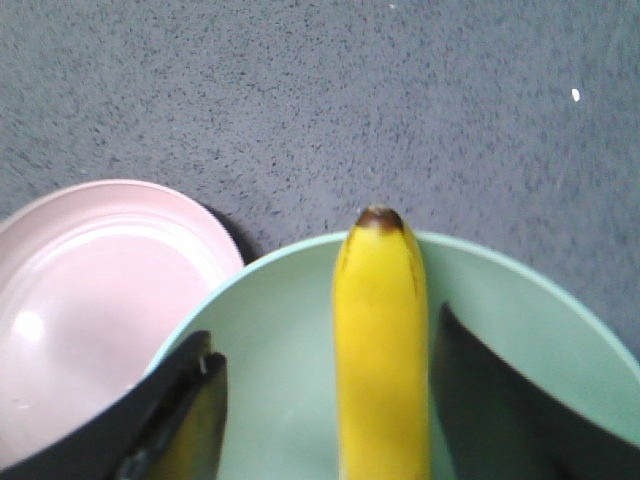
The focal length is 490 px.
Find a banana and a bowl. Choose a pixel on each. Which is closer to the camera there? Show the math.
Banana: pixel (381, 330), depth: about 18.1 cm
Bowl: pixel (267, 319), depth: about 22.0 cm
Compare the depths: 18.1 < 22.0
Closer to the camera: banana
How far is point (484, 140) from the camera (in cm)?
32.4
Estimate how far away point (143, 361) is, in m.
0.289
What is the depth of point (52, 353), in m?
0.300
